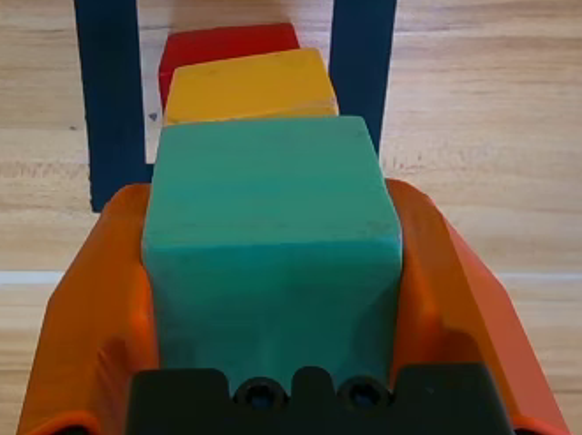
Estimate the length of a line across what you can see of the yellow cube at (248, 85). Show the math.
Actual size ≈ 3.9 cm
Endpoints: (171, 90), (328, 81)
Size in pixels = sqrt((328 - 171)^2 + (90 - 81)^2) = 157 px
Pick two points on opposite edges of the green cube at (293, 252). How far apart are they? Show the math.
Actual size ≈ 4.1 cm
Endpoints: (143, 258), (400, 249)
Size in pixels = sqrt((400 - 143)^2 + (258 - 249)^2) = 257 px
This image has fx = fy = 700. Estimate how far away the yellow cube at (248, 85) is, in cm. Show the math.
Distance from the camera = focal length * actual size / size in pixels = 700 * 3.9 / 157 = 17.4 cm
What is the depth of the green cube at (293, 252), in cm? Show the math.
Distance from the camera = focal length * actual size / size in pixels = 700 * 4.1 / 257 = 11.2 cm
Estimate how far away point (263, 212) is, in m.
0.115
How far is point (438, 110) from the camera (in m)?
0.236
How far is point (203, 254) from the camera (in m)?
0.111
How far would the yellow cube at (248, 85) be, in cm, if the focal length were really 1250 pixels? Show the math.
Distance from the camera = focal length * actual size / size in pixels = 1250 * 3.9 / 157 = 31.1 cm
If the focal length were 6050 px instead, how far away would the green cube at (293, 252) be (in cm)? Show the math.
Distance from the camera = focal length * actual size / size in pixels = 6050 * 4.1 / 257 = 96.5 cm
